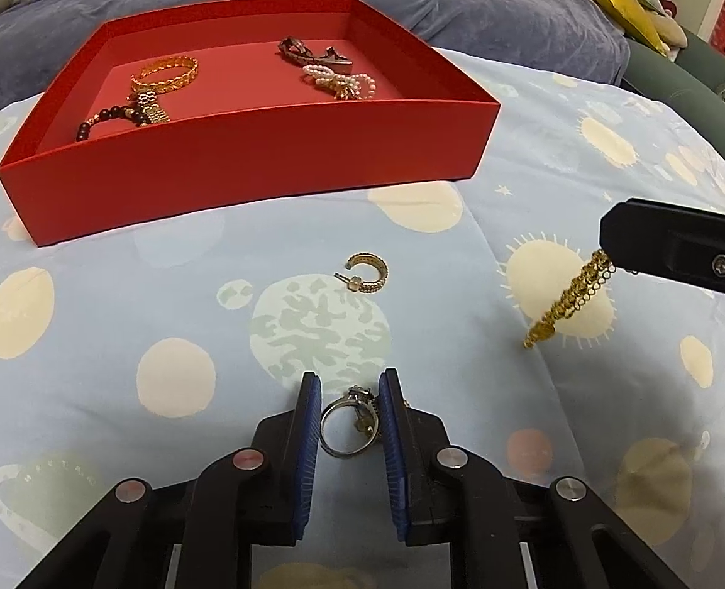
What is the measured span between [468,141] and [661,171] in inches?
10.65

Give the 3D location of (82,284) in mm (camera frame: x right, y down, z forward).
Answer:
(-119, -4, 136)

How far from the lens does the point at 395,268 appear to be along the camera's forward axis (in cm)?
16.5

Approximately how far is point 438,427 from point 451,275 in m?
0.087

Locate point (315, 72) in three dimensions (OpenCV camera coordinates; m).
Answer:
(-0.033, -0.160, 0.248)

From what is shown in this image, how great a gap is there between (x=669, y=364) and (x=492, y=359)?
0.370 ft

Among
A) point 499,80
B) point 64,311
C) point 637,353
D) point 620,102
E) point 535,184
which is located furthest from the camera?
point 620,102

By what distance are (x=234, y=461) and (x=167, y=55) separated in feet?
1.180

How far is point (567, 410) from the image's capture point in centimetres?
13.6

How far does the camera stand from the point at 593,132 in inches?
11.51

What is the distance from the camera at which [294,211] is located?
0.576 feet

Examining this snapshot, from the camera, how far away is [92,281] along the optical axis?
137 millimetres

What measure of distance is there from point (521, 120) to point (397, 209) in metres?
0.169

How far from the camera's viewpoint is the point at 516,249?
0.184 metres

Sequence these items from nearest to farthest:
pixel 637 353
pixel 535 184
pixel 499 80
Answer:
pixel 637 353 → pixel 535 184 → pixel 499 80

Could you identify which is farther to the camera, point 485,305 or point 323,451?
point 485,305

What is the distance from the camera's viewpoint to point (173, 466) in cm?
10.5

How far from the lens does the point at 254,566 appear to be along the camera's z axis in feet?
0.300

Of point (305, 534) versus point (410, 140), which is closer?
point (305, 534)

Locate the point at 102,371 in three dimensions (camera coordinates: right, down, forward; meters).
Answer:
(-0.095, 0.028, 0.118)

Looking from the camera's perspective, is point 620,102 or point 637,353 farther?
point 620,102

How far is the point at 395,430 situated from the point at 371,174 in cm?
13.2

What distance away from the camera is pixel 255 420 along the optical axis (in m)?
0.119
